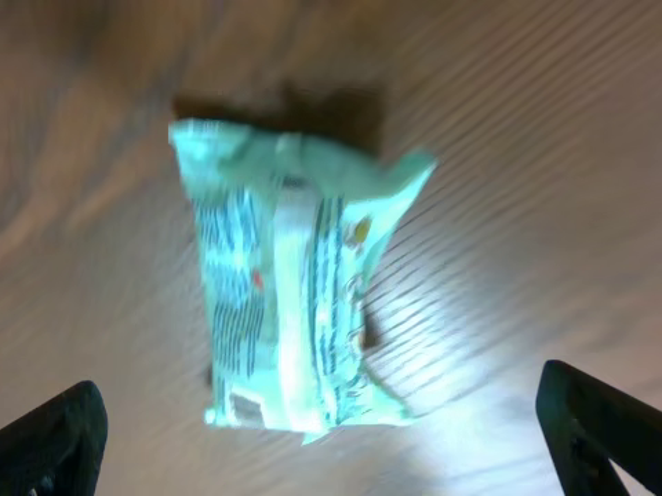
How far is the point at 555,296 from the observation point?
0.648 feet

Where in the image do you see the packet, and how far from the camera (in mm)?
(290, 276), 132 mm

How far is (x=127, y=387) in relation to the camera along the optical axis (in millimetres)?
190

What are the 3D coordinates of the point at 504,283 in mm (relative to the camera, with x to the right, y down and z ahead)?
(72, 15, 191)

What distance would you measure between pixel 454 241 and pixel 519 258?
1.17 inches

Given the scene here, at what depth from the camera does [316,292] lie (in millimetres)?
134

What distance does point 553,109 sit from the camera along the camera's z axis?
16.1 cm

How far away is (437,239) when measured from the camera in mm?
178

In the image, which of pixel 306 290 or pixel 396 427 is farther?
pixel 396 427

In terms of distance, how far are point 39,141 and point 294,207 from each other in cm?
9.1

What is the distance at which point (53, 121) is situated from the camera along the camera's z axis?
0.461 feet

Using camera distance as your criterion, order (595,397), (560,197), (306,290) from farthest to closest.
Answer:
(560,197) > (306,290) > (595,397)

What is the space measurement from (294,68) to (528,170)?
0.09 meters

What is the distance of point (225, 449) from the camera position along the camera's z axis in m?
0.21

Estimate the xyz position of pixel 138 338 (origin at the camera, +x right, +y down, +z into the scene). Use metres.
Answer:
(-0.079, 0.037, 0.180)

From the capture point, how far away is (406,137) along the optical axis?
0.16 m

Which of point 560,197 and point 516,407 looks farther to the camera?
point 516,407
